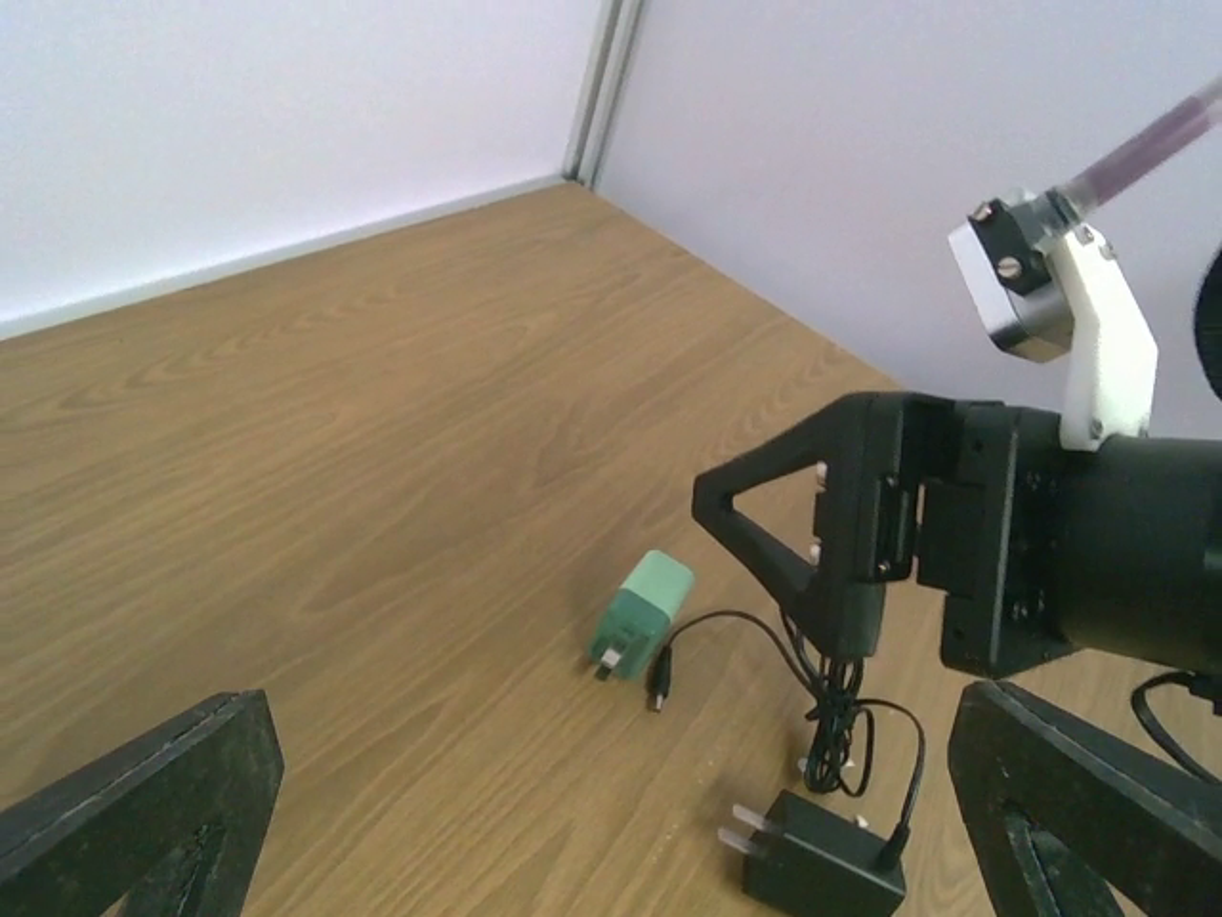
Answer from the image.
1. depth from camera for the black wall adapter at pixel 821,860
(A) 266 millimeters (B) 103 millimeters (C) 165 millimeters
(A) 266 millimeters
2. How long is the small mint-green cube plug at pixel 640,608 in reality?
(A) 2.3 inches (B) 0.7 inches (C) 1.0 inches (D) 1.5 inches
(A) 2.3 inches
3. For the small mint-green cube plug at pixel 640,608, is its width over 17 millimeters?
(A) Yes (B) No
(A) Yes
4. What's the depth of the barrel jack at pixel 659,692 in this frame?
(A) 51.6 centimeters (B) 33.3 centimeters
(B) 33.3 centimeters
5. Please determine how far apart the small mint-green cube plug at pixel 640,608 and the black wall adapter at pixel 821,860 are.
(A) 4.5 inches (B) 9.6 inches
(A) 4.5 inches
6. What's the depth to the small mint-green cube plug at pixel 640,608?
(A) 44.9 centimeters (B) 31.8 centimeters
(B) 31.8 centimeters
